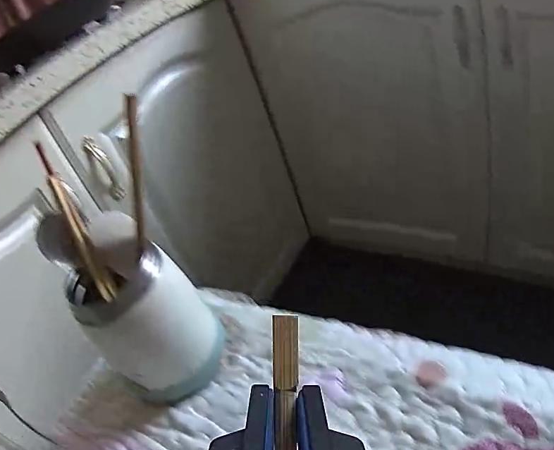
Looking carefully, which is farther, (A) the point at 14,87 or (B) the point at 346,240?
(B) the point at 346,240

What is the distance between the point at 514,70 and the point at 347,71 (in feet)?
0.995

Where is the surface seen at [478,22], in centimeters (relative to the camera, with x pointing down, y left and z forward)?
(-32.9, -31.1, 58.1)

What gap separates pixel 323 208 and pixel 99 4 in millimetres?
695

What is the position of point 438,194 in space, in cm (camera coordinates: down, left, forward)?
(-7.0, -33.3, 86.3)

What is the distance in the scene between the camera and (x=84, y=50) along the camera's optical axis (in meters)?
0.513

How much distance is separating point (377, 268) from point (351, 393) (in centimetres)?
78.3

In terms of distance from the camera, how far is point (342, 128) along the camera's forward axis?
0.871m

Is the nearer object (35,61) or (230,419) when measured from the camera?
(230,419)

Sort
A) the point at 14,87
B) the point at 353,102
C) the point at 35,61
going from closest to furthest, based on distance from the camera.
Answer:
the point at 14,87 → the point at 35,61 → the point at 353,102

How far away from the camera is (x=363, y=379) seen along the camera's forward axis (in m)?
0.316

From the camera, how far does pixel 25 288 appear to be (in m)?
0.501

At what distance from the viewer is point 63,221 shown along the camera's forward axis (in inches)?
12.84

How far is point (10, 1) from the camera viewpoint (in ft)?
1.721

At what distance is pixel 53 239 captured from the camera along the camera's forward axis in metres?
0.322

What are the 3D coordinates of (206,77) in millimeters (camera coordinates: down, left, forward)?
(-270, 126, 757)

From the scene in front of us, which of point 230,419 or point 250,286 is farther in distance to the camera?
point 250,286

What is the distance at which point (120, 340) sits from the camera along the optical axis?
0.305m

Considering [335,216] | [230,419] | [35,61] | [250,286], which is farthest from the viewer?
[335,216]

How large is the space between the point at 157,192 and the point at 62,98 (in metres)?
0.232

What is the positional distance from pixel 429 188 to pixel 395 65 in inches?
10.95

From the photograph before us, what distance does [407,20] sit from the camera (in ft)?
2.104

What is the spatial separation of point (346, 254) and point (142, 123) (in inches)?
25.96
